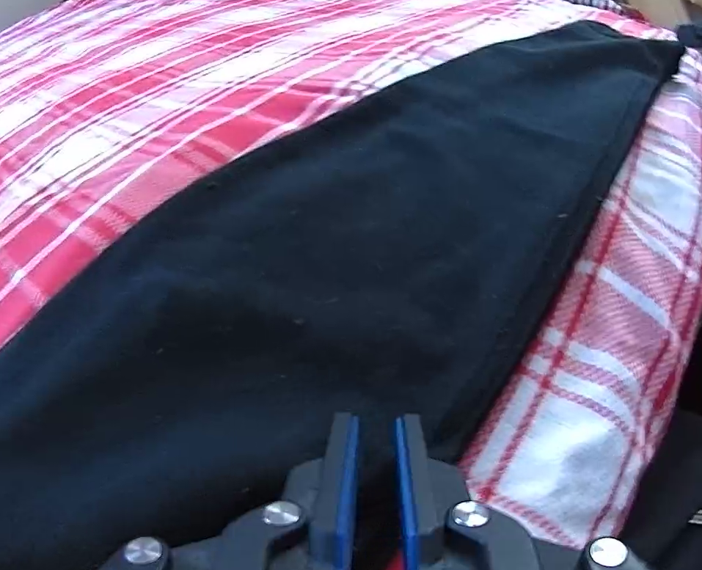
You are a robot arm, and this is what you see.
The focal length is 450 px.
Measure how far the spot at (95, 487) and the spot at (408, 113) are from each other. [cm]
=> 22.5cm
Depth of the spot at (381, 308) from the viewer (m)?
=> 0.160m
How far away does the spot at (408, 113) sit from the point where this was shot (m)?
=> 0.232m
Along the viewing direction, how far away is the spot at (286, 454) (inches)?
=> 5.0in
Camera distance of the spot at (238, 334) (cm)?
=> 15.1cm
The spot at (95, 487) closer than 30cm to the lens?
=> yes
